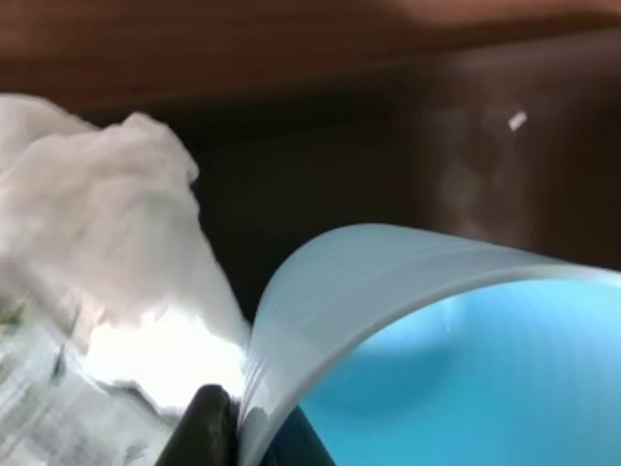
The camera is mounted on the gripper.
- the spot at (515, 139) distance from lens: 7.0 in
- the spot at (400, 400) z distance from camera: 6.0 in
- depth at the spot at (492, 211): 7.0 in
